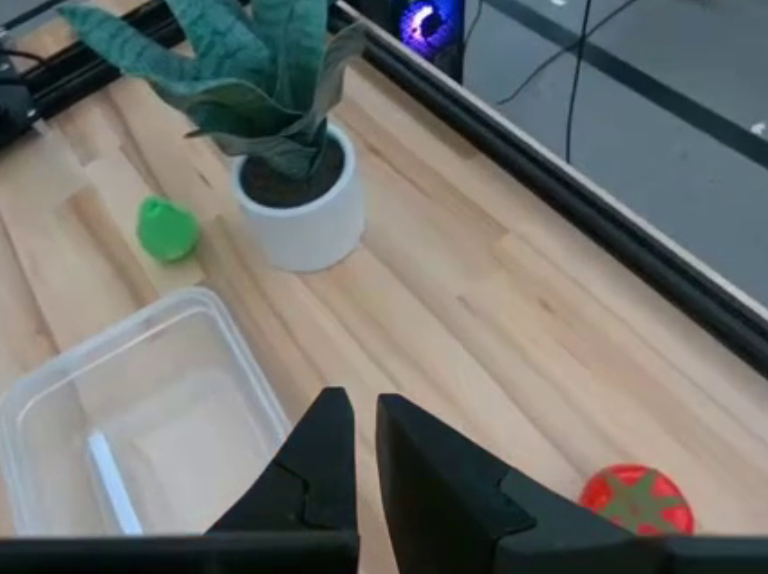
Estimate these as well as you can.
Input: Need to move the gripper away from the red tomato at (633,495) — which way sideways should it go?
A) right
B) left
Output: B
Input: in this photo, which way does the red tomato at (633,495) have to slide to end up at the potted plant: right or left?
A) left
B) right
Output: A
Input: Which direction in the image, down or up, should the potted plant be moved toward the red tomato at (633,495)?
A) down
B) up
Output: A
